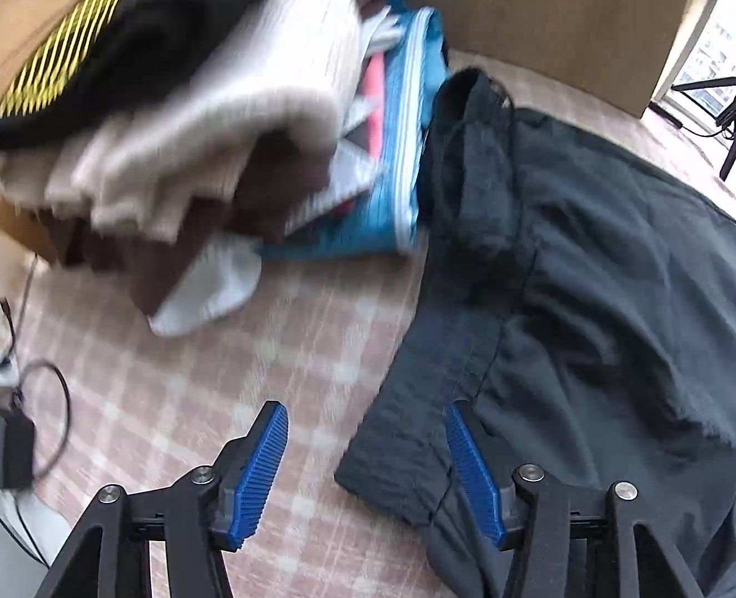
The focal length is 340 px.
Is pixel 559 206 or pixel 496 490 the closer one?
pixel 496 490

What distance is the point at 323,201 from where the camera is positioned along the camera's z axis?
0.16 metres

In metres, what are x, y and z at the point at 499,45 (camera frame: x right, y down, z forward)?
(0.141, -0.278, 0.272)

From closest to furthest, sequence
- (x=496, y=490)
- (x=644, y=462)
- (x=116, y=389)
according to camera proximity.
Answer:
1. (x=496, y=490)
2. (x=644, y=462)
3. (x=116, y=389)

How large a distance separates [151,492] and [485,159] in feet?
0.71

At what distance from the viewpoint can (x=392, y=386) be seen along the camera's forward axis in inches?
6.45

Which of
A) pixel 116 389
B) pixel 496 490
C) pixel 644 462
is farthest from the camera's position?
pixel 116 389

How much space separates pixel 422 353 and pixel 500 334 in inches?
1.68

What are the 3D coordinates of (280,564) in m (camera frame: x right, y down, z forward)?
(-0.048, 0.142, 0.137)

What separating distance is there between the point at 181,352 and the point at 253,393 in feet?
0.18

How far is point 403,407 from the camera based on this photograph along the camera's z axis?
0.520 ft

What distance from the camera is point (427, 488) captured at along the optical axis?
14.1cm

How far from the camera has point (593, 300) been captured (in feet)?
0.52

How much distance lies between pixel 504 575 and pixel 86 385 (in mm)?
292

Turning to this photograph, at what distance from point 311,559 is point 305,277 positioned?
0.16 meters

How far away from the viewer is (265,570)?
135 millimetres

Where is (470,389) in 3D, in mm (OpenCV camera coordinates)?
(51, 45, 160)

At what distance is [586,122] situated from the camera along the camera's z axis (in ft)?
0.85

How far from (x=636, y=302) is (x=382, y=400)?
16.5cm

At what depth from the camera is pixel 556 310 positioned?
0.526ft

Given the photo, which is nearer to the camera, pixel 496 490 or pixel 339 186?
pixel 496 490

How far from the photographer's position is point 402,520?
0.445 feet
